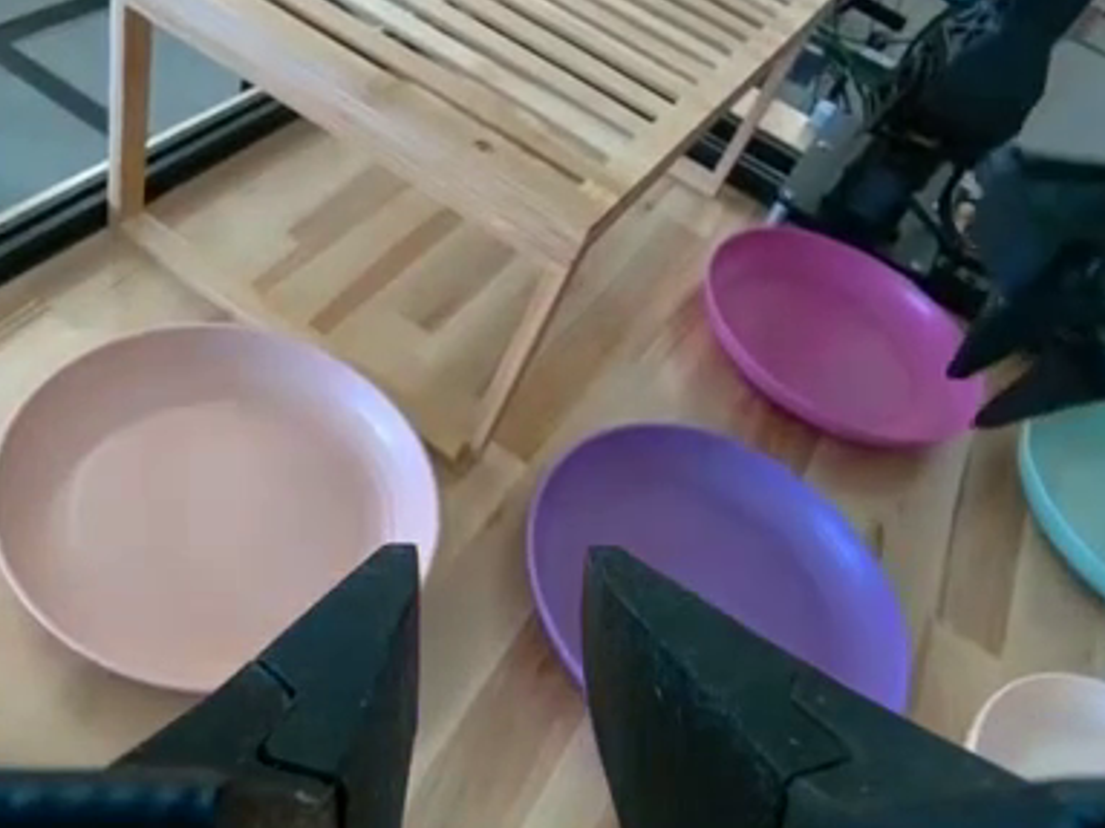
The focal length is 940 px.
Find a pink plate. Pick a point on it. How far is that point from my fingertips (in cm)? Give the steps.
Where the fingertips would meet: at (514, 590), depth ≈ 11.0 cm
Pink plate: at (212, 471), depth ≈ 45.1 cm
Forward = object depth - fingertip depth = 45.1 - 11.0 = 34.1 cm
Right of the fingertips ≈ -11.4 cm
Down from the fingertips ≈ 0.2 cm
Distance = √(forward² + right² + down²) = √(34.1² + (-11.4)² + 0.2²) = 36.0 cm
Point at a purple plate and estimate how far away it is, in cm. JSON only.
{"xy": [667, 491], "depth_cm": 51.0}
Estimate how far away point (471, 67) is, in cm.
41.8
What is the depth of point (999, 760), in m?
0.455
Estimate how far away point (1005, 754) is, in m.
0.458
